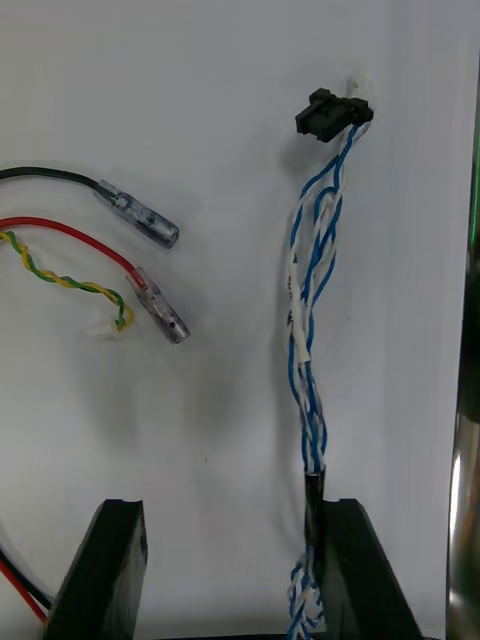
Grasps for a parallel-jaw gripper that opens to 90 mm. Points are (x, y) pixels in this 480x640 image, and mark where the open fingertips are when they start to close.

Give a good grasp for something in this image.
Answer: [[304, 48], [357, 181]]

